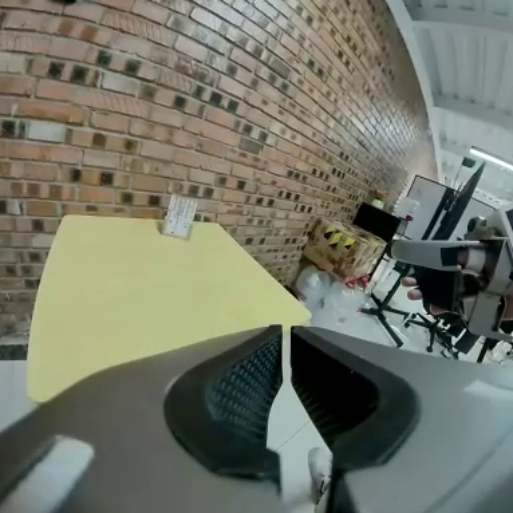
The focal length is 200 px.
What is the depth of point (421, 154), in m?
2.58
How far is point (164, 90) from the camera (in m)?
0.52
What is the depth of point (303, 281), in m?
1.55
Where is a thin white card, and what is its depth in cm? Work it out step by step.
Pixel: (182, 209)
Endpoints: (175, 235), (185, 197)
Size in pixels = sqrt((185 - 175)**2 + (235 - 197)**2) = 39 px
True size ~ 13.4 cm
Depth = focal length * true size / size in pixels = 200 * 13.4 / 39 = 68.7 cm
